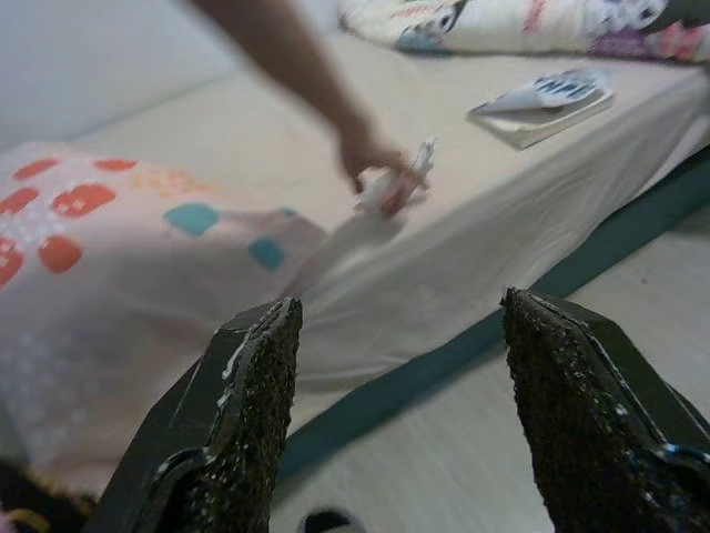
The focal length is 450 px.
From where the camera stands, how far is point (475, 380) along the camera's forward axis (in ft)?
3.218

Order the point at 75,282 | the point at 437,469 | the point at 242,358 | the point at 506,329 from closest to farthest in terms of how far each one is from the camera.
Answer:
1. the point at 242,358
2. the point at 506,329
3. the point at 75,282
4. the point at 437,469

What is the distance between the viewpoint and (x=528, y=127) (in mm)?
761

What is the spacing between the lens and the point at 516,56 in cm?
97.0

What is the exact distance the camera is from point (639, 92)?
2.602 feet

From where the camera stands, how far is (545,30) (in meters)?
0.905

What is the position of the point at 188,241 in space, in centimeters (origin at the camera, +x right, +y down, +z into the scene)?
(-21.3, -3.0, 56.6)

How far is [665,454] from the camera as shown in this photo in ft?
0.188

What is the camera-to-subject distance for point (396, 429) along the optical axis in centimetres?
94.5

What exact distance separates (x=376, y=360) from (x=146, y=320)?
38.2cm

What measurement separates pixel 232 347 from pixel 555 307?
0.063m

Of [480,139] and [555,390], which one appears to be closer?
[555,390]

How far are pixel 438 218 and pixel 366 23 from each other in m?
0.791

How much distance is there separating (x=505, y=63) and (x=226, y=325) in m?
1.033

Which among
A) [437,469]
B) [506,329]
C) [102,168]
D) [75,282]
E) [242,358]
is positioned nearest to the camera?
[242,358]

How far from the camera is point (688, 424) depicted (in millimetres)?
61

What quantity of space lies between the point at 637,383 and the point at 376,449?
92.9 centimetres

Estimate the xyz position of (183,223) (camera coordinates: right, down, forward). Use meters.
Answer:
(-0.222, -0.053, 0.576)

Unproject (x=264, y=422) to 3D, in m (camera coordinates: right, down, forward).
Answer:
(-0.016, 0.027, 0.078)

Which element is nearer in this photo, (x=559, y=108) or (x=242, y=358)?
(x=242, y=358)

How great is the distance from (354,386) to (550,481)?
72.5cm

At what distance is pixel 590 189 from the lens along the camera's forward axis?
0.809 meters

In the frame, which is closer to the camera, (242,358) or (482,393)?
(242,358)
